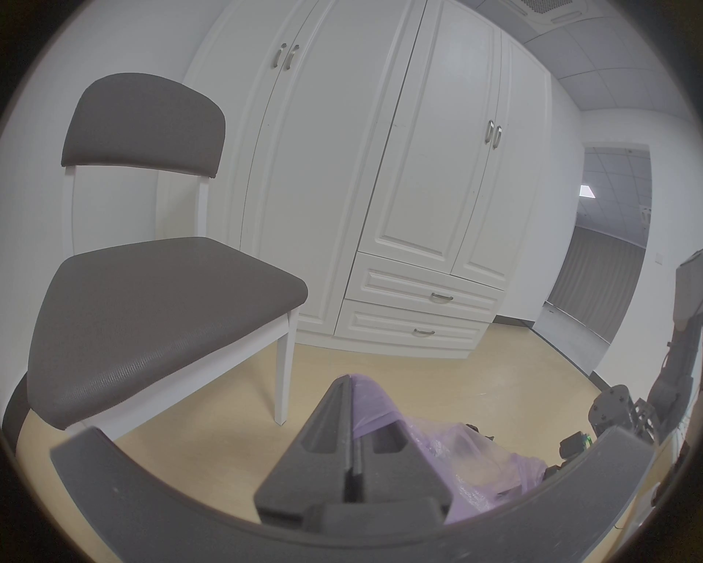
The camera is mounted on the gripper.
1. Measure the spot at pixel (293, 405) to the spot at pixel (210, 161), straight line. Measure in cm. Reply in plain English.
Roughly 72.0 centimeters in a straight line.
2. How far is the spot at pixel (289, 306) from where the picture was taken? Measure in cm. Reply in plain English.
The spot at pixel (289, 306) sits about 26.5 centimeters away.
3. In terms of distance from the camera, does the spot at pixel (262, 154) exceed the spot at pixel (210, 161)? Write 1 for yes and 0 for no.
1
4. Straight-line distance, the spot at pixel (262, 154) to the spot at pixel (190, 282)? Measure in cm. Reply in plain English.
The distance is about 49.5 centimeters.
